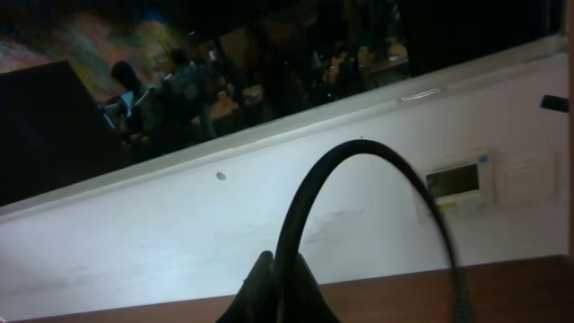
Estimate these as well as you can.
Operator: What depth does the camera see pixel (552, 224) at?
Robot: 51.4 cm
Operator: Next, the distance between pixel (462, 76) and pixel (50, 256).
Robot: 104.2 cm
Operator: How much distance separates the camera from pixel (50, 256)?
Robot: 78.0 cm
